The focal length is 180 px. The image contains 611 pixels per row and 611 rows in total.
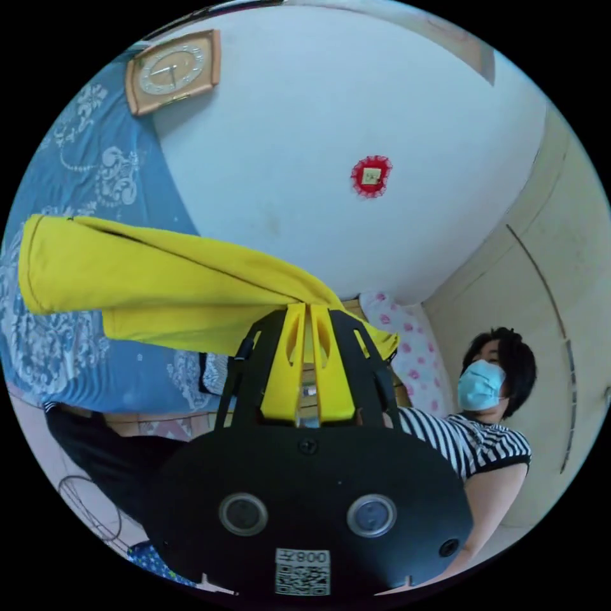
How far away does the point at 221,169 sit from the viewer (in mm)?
657

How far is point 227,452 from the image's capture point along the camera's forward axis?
0.04m

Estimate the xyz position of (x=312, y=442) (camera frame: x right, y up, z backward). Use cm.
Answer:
(0.2, -4.2, -4.8)

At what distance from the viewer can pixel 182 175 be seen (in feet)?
1.99

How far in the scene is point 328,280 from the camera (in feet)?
5.52

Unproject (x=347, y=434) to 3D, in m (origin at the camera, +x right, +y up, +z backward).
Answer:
(0.013, -0.041, -0.049)

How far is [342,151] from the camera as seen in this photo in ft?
2.19

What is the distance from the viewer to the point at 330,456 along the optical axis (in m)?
0.04

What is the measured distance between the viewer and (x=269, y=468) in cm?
4.0

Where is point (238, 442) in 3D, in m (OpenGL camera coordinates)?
(-0.023, -0.043, -0.046)

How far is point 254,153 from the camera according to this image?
618mm

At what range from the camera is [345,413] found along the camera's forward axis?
0.201 ft

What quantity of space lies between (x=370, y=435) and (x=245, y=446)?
41mm
